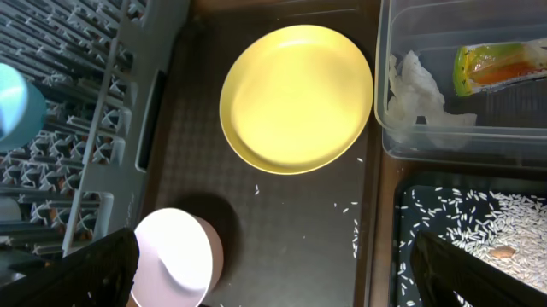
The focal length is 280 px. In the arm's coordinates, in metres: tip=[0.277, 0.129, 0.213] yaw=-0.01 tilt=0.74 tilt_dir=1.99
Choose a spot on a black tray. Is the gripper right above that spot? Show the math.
Black tray: pixel (422, 183)
Going straight down, the gripper lands at: (345, 229)
Gap right in the picture ≈ 0.079 m
Gap up in the picture ≈ 0.046 m
Picture right, in the arm's axes = (cos(yaw), sin(yaw)) = (cos(-0.01), sin(-0.01)) = (1.000, -0.010)
Picture up, in the arm's axes = (-sin(yaw), cos(yaw)) = (0.010, 1.000)
Move = gap right * picture right + gap up * picture up = 0.079 * (1.000, -0.010) + 0.046 * (0.010, 1.000) = (0.079, 0.045) m
Goal = tip + move = (0.277, 0.129) + (0.079, 0.045) = (0.356, 0.174) m
Distance to move = sqrt(0.079^2 + 0.045^2) = 0.091 m
Lined up (within 0.02 m)? 0.091 >= 0.02, so no
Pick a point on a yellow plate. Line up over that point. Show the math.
Yellow plate: pixel (297, 95)
Going straight down, the gripper lands at: (345, 229)
Gap right in the picture ≈ -0.049 m
Gap up in the picture ≈ 0.160 m
Picture right, in the arm's axes = (cos(yaw), sin(yaw)) = (cos(-0.01), sin(-0.01)) = (1.000, -0.010)
Picture up, in the arm's axes = (-sin(yaw), cos(yaw)) = (0.010, 1.000)
Move = gap right * picture right + gap up * picture up = -0.049 * (1.000, -0.010) + 0.160 * (0.010, 1.000) = (-0.047, 0.160) m
Goal = tip + move = (0.277, 0.129) + (-0.047, 0.160) = (0.230, 0.289) m
Distance to move = sqrt((-0.047)^2 + 0.160^2) = 0.167 m
Already lined up (within 0.02 m)? 0.167 >= 0.02, so no
